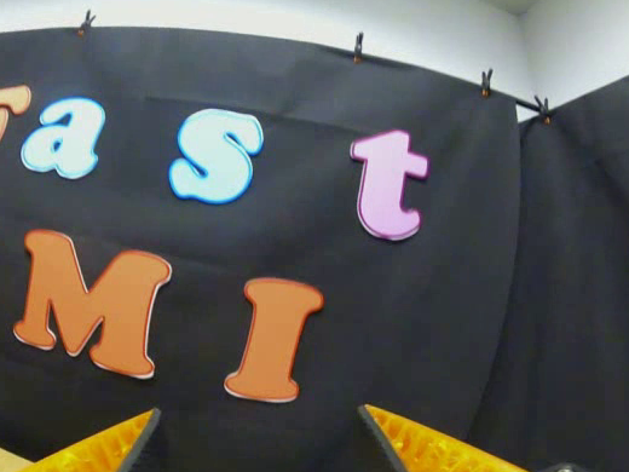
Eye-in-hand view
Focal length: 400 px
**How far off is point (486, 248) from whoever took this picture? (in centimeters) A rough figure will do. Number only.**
69

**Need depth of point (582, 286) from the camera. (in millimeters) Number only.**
560

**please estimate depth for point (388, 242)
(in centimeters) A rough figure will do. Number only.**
69

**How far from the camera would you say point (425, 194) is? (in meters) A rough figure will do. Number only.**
0.72

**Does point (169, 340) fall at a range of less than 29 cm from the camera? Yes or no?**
No.

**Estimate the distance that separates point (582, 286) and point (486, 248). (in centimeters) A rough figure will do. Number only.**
20

